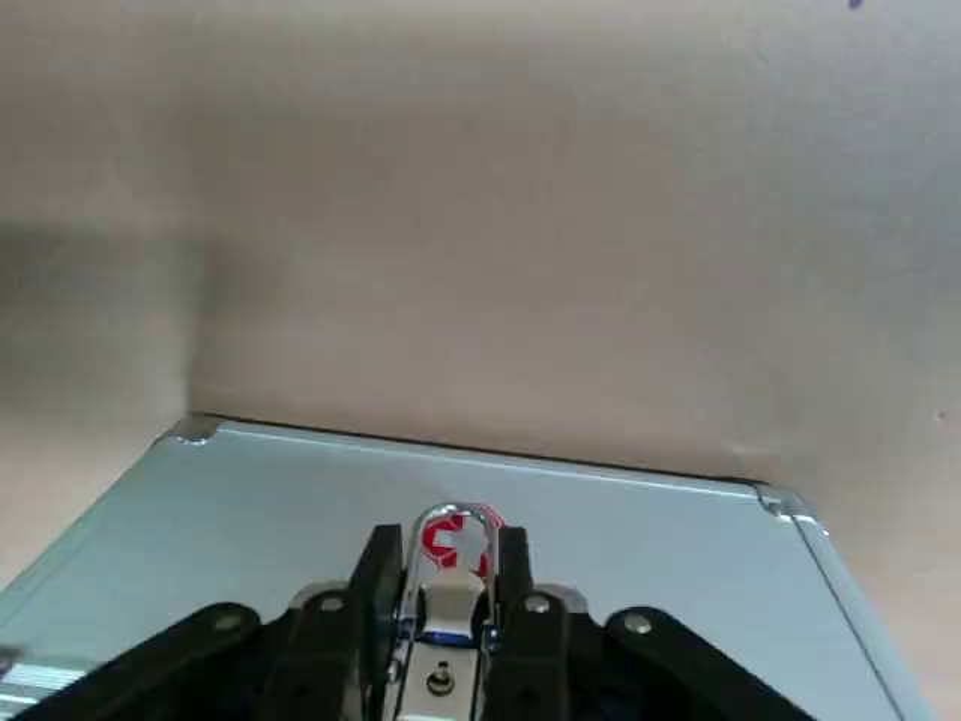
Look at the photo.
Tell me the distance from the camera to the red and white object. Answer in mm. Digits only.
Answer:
178
